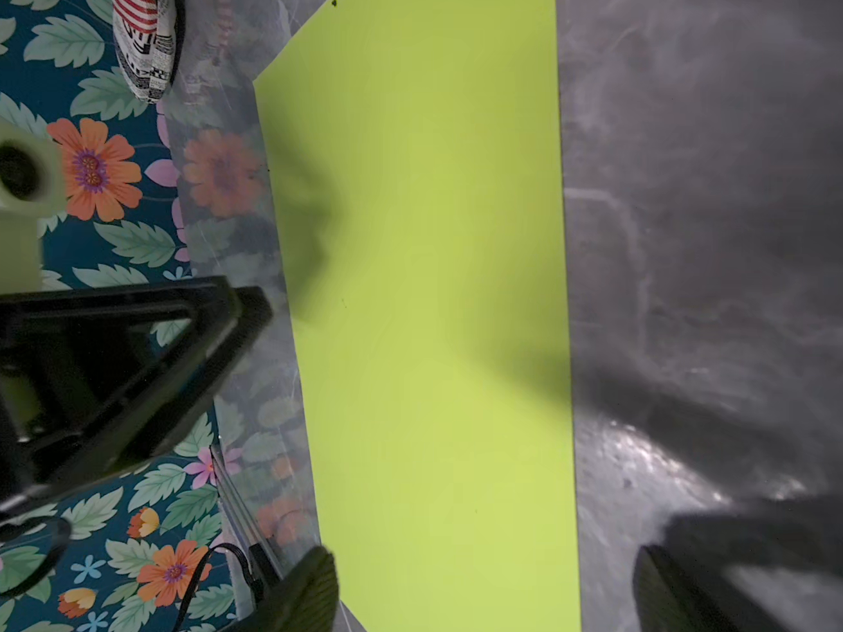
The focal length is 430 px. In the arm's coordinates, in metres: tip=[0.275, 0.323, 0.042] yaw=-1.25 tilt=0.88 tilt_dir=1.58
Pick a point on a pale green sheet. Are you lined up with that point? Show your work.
Pale green sheet: pixel (408, 94)
Spot straight below the gripper: (475, 570)
Error right in the image ≈ -0.064 m
Error up in the image ≈ 0.107 m
Image right, in the arm's axes = (cos(yaw), sin(yaw)) = (cos(-1.25), sin(-1.25)) = (0.315, -0.949)
Image up, in the arm's axes = (-sin(yaw), cos(yaw)) = (0.949, 0.315)
Move = error right × image right + error up × image up = -0.064 × (0.315, -0.949) + 0.107 × (0.949, 0.315) = (0.081, 0.094) m
New position = tip + move = (0.275, 0.323) + (0.081, 0.094) = (0.356, 0.417) m
Length of the move = √(0.081² + 0.094²) = 0.124 m
Lined up (within 0.02 m)? 0.124 ≥ 0.02, so no
